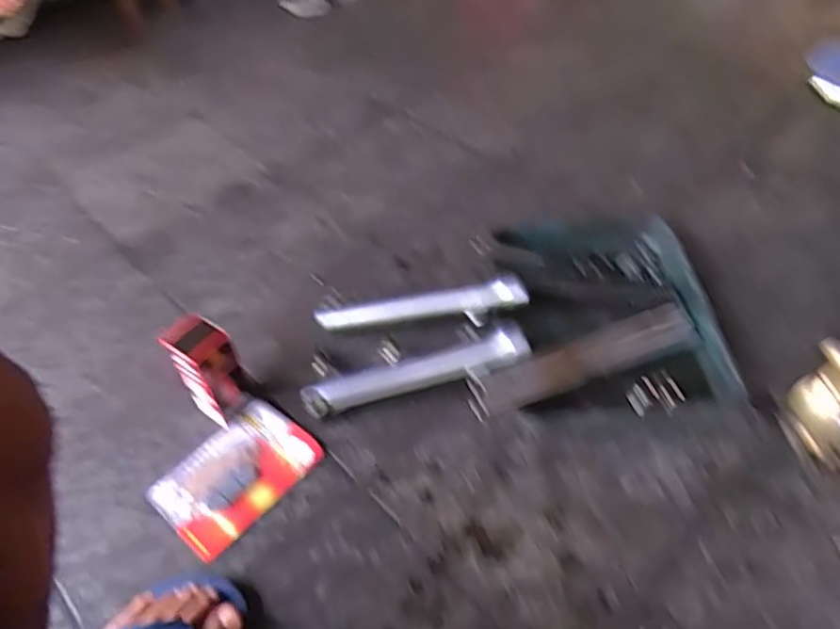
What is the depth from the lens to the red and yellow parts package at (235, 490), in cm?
73.6
